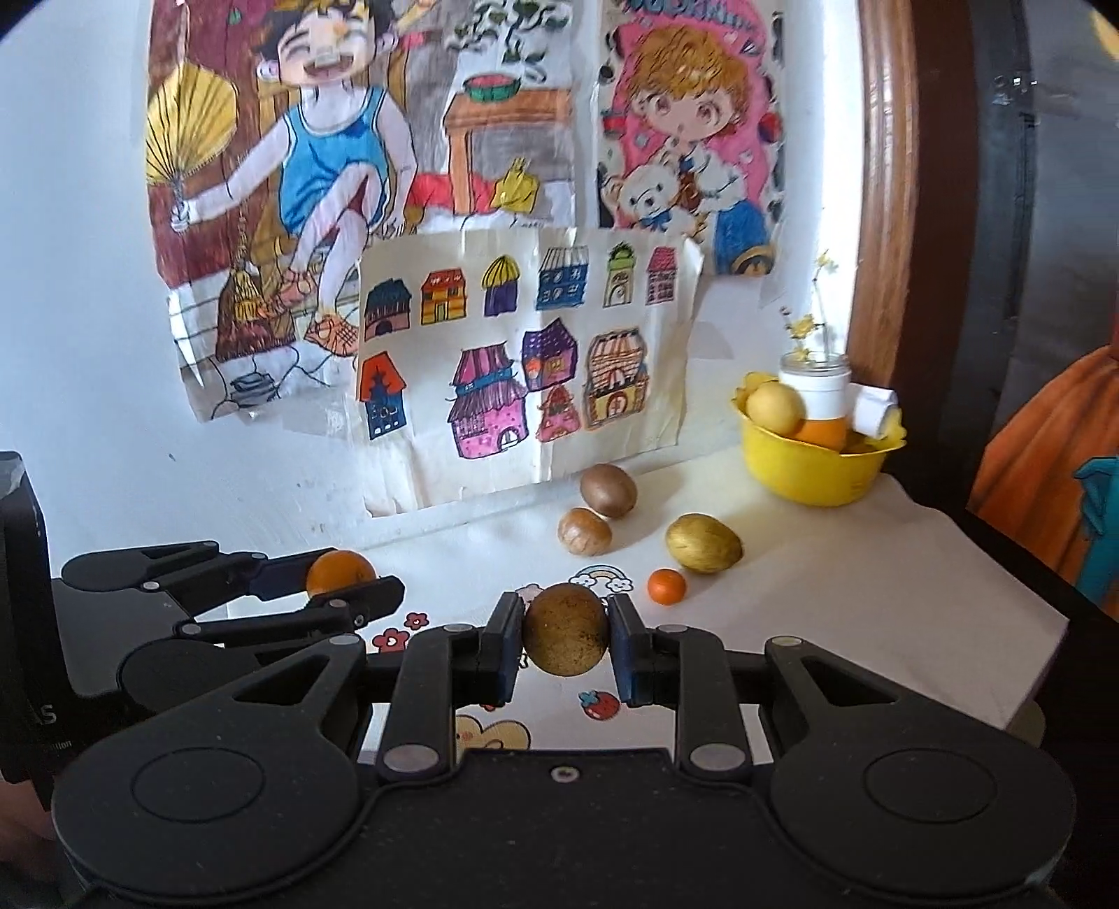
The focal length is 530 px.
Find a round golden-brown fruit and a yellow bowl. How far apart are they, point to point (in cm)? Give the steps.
Round golden-brown fruit: pixel (565, 629), depth ≈ 12.9 cm
Yellow bowl: pixel (812, 467), depth ≈ 50.6 cm
Gap in the image plane ≈ 26.4 cm
Depth gap = 50.6 - 12.9 = 37.7 cm
Distance = √(gap in the image plane² + depth gap²) = √(26.4² + 37.7²) = 46.0 cm
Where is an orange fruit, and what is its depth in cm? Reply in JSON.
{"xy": [821, 433], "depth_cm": 52.1}
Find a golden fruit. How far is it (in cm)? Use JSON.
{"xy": [703, 542], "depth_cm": 45.5}
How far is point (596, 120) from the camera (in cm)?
40.6
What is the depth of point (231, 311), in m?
0.351
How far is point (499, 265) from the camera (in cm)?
43.3
